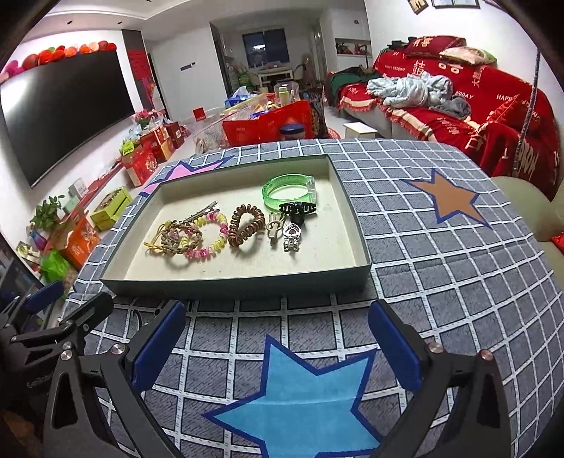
Operator: Camera-wise, the spot at (220, 223) or the grey checked cloth at (441, 268), which is closer?
Robot: The grey checked cloth at (441, 268)
Operator: The spot at (317, 101) or the spot at (441, 299): which one is nearer the camera?
Robot: The spot at (441, 299)
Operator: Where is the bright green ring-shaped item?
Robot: In the shallow tray
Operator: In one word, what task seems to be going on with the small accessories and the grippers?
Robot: Sorting
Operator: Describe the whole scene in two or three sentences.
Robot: A shallow tray holding bracelets and other small accessories sits on a table with a checked, star-patterned cloth. Black gripper jaws with blue pads reach in from the bottom corners. Behind the table is a living space with a large TV on the left, a red patterned sofa on the right and assorted boxes and household items.
Operator: Depth of the point at (206, 210) from the viewer?
Robot: 285mm
Operator: Tell me: the blue star at (300, 395) or the point at (291, 236), which is nearer the camera?
Robot: The blue star
